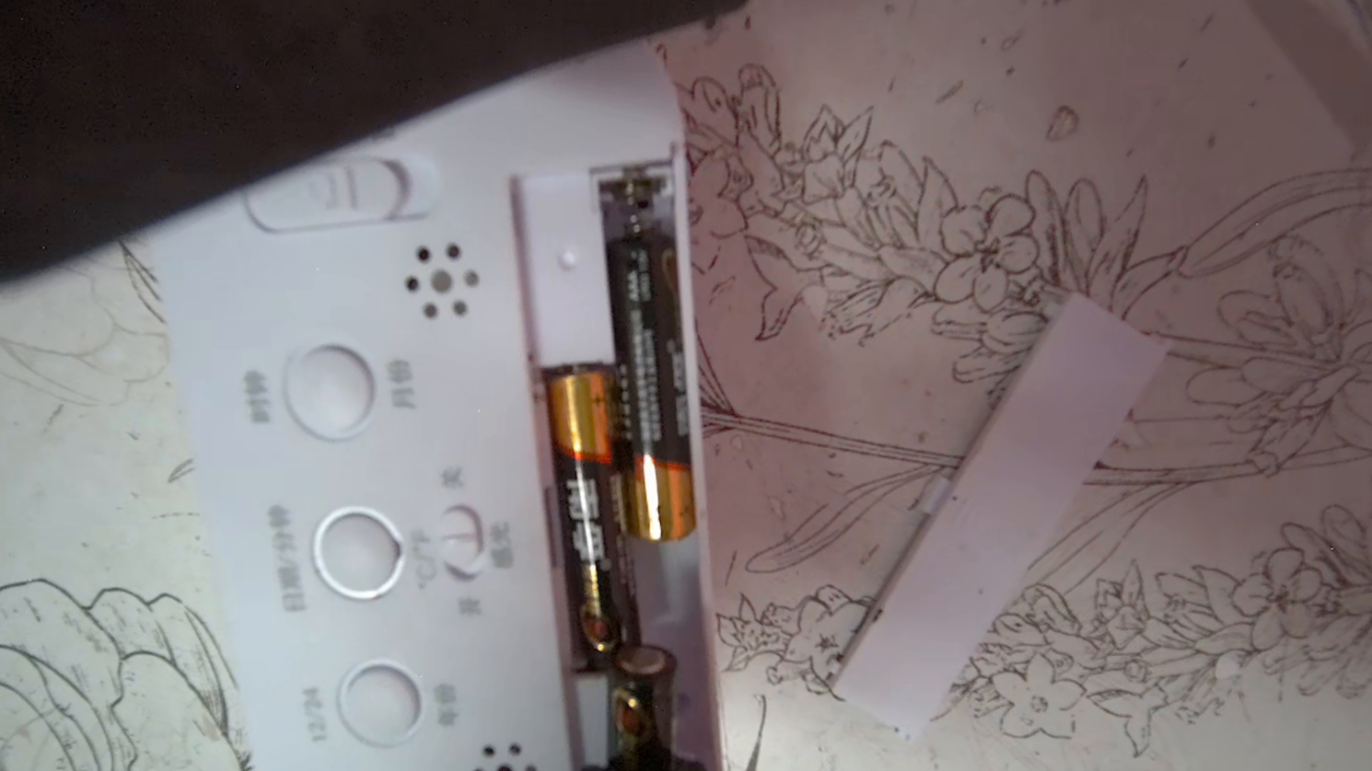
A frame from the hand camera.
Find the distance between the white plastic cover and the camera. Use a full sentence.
The white plastic cover lies at roughly 13.5 cm from the camera.
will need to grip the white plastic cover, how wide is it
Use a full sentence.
The white plastic cover is approximately 2.7 cm in width.
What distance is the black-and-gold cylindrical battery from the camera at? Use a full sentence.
The estimated depth of the black-and-gold cylindrical battery from the camera is 8.9 cm.
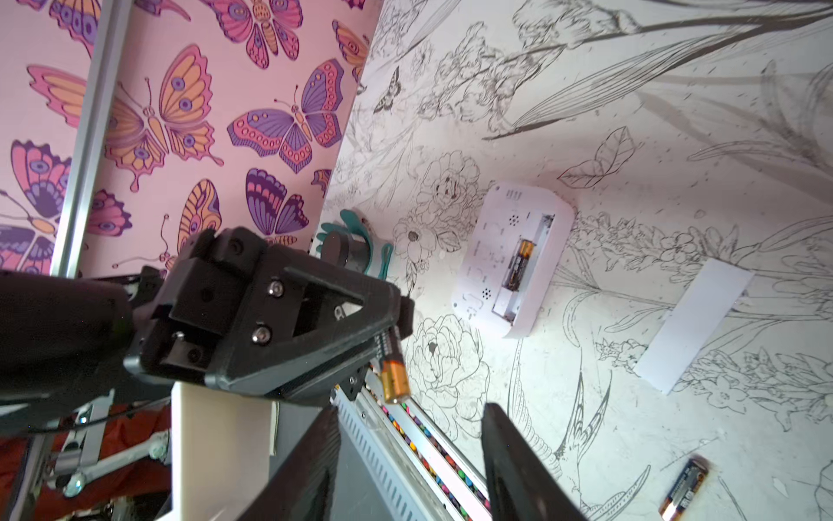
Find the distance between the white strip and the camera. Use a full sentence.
The white strip lies at roughly 21.0 cm from the camera.
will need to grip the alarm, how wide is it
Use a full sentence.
The alarm is approximately 8.6 cm in width.
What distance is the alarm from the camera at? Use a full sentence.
The estimated depth of the alarm from the camera is 28.6 cm.
